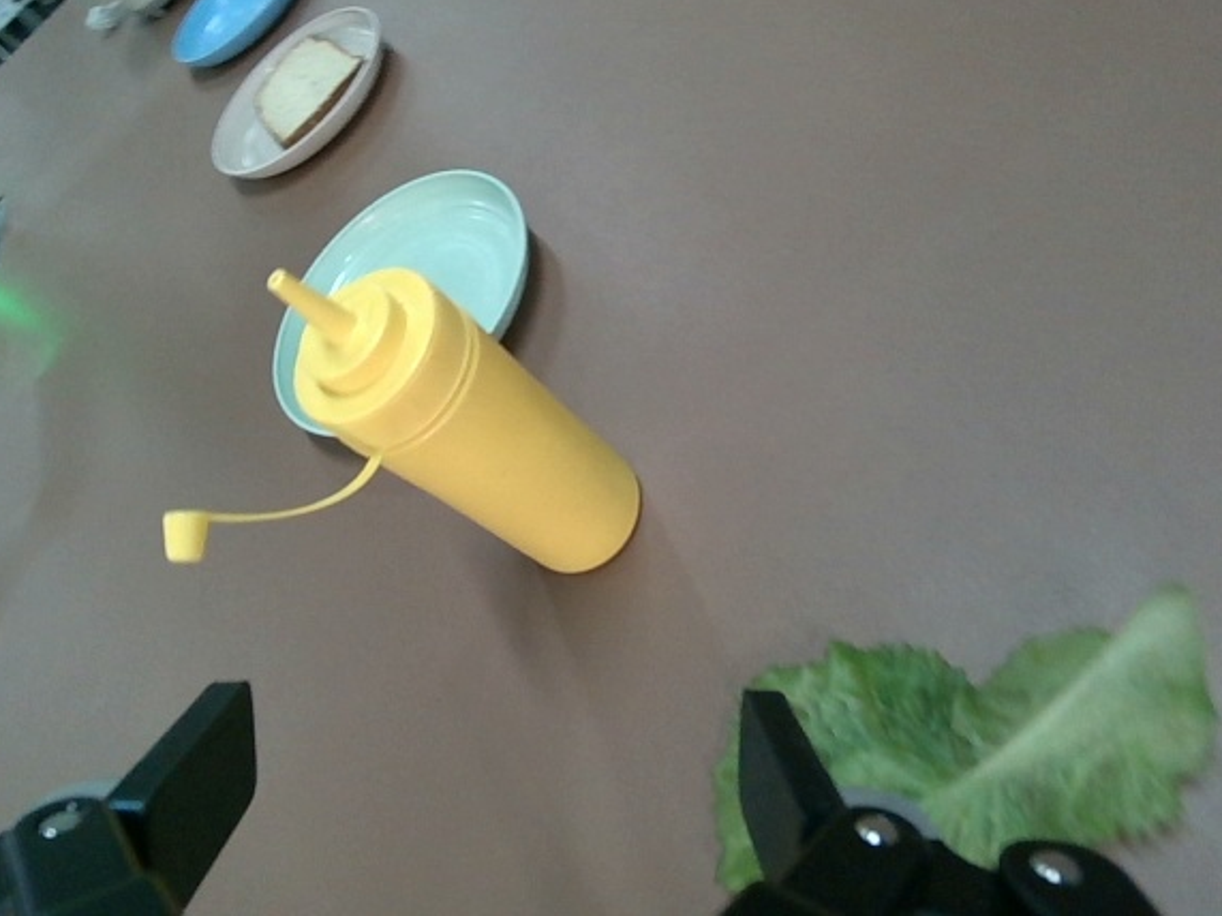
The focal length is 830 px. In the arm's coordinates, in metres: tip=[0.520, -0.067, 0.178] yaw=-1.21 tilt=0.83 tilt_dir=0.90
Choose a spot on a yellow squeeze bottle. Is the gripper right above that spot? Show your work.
Yellow squeeze bottle: pixel (399, 371)
Going straight down, the gripper lands at: (780, 804)
Gap right in the image ≈ -0.054 m
Gap up in the image ≈ 0.114 m
Image right, in the arm's axes = (cos(yaw), sin(yaw)) = (cos(-1.21), sin(-1.21)) = (0.353, -0.936)
Image up, in the arm's axes = (-sin(yaw), cos(yaw)) = (0.936, 0.353)
Move = gap right * image right + gap up * image up = -0.054 * (0.353, -0.936) + 0.114 * (0.936, 0.353) = (0.088, 0.091) m
Target = tip + move = (0.520, -0.067) + (0.088, 0.091) = (0.608, 0.024) m
Length of the move = sqrt(0.088^2 + 0.091^2) = 0.127 m
Lined up (within 0.02 m)? 0.127 >= 0.02, so no
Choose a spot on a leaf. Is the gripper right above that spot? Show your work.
Leaf: pixel (1079, 739)
Going straight down, the gripper lands at: (780, 804)
Gap right in the image ≈ 0.100 m
Gap up in the image ≈ 0.008 m
Image right, in the arm's axes = (cos(yaw), sin(yaw)) = (cos(-1.21), sin(-1.21)) = (0.353, -0.936)
Image up, in the arm's axes = (-sin(yaw), cos(yaw)) = (0.936, 0.353)
Move = gap right * image right + gap up * image up = 0.100 * (0.353, -0.936) + 0.008 * (0.936, 0.353) = (0.043, -0.091) m
Target = tip + move = (0.520, -0.067) + (0.043, -0.091) = (0.563, -0.158) m
Length of the move = sqrt(0.043^2 + (-0.091)^2) = 0.101 m
Lined up (within 0.02 m)? 0.101 >= 0.02, so no
